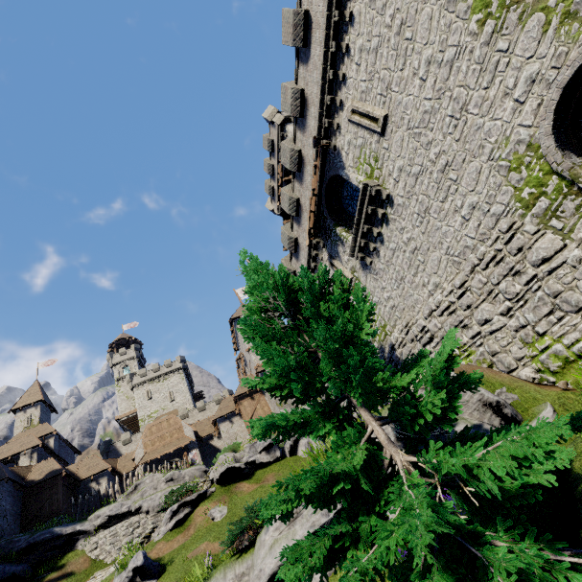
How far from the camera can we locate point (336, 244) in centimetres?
1863

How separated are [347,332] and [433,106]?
33.4 feet

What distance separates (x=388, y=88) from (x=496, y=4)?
413 cm

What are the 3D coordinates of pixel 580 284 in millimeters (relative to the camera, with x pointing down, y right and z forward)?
(-167, 7384, 7808)

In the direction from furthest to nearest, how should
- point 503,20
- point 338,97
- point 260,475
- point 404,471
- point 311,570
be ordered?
point 260,475
point 338,97
point 503,20
point 404,471
point 311,570

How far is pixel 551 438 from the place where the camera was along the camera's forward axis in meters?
2.84

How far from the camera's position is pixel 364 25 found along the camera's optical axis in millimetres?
12107

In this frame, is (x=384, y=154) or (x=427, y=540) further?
(x=384, y=154)

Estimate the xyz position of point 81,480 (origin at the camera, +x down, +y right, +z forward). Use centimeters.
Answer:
(1951, -2154, 3126)

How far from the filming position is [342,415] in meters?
5.29

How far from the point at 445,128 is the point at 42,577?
1292 inches

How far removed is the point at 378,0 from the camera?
36.9 feet

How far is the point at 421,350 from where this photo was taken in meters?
5.82

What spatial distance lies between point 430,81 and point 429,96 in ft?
1.33

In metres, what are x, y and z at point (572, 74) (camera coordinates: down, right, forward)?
(-5.01, 6.53, 7.16)

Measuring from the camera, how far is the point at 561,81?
7.36 metres

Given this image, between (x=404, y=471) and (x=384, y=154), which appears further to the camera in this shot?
(x=384, y=154)

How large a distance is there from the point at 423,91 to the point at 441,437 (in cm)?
1107

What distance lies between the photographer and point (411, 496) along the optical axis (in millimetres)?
3485

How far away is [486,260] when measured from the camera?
33.3ft

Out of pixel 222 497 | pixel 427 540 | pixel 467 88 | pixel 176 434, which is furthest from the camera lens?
pixel 176 434

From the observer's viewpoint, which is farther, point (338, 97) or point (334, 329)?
point (338, 97)

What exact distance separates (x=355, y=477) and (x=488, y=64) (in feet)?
36.3
